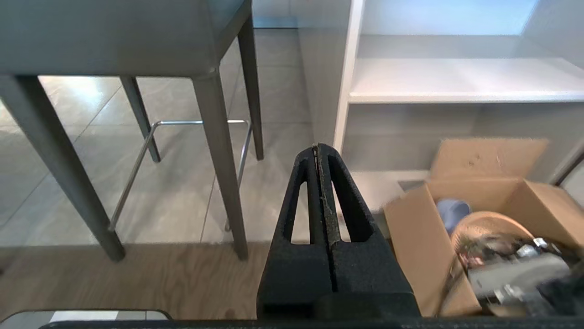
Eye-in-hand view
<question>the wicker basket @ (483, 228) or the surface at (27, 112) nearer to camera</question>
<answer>surface at (27, 112)</answer>
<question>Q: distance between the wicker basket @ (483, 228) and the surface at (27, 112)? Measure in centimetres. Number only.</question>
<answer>101.0</answer>
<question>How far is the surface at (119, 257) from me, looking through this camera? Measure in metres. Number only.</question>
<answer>0.825</answer>
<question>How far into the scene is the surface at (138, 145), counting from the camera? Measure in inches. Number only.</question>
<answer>47.7</answer>
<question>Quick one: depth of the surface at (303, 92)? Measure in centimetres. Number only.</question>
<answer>154.3</answer>
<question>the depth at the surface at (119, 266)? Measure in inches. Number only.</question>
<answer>32.3</answer>
